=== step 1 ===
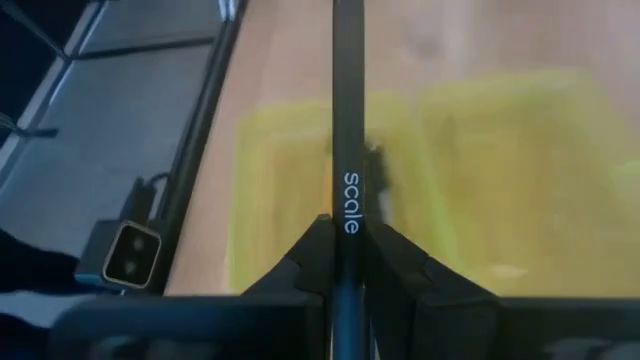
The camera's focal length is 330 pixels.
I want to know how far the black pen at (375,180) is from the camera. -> Close to 0.261m.
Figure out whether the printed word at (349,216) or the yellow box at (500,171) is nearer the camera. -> Pretty sure it's the printed word.
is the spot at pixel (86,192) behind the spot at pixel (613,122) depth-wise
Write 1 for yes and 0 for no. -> 1
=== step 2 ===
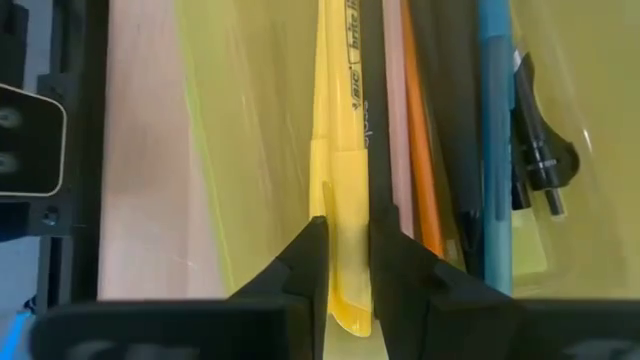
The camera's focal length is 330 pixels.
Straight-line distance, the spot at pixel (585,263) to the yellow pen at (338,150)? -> Around 0.094m.
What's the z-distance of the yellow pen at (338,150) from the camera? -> Estimated at 0.110m.
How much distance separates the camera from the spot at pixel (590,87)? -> Close to 0.115m.
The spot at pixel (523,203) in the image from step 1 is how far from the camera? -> Maybe 0.235m.
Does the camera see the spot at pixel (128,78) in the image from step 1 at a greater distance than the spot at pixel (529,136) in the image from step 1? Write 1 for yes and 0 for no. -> 1
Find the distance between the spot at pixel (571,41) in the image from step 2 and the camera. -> Somewhere near 0.117m.
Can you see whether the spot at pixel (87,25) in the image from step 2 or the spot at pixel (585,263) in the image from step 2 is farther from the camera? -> That's the spot at pixel (87,25) in the image from step 2.
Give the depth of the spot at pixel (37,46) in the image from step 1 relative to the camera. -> Somewhere near 1.608m.
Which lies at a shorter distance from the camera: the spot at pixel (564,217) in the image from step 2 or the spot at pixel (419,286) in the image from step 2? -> The nearer one is the spot at pixel (419,286) in the image from step 2.
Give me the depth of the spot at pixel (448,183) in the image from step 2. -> I'd estimate 0.111m.
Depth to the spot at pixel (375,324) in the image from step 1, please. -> 0.089m or so.
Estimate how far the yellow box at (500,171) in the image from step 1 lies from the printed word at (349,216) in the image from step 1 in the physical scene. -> Estimated: 0.202m.
